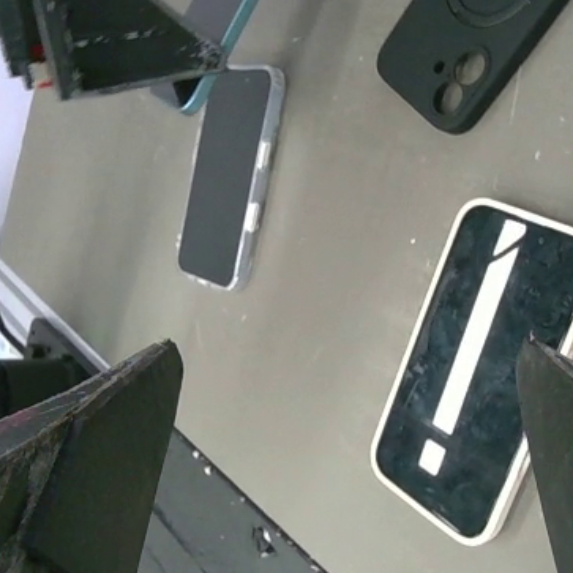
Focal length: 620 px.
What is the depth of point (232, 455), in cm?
40.7
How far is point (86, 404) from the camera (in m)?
0.10
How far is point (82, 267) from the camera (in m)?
0.56
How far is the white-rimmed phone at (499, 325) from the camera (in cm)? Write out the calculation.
Actual size ≈ 15.1 cm
Edge pixels: (422, 512), (544, 217)
Size in the image = sqrt((544 - 422)^2 + (512 - 217)^2) = 319 px
Depth = focal length * actual size / size in the image = 620 * 15.1 / 319 = 29.3 cm
